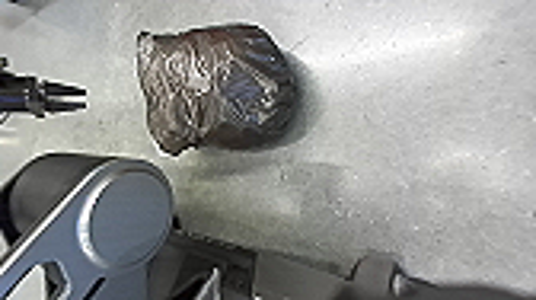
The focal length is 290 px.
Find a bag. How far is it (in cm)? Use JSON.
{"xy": [218, 90], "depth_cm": 52.6}
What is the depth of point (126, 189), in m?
0.33
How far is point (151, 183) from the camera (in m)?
0.36
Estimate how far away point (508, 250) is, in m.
0.44
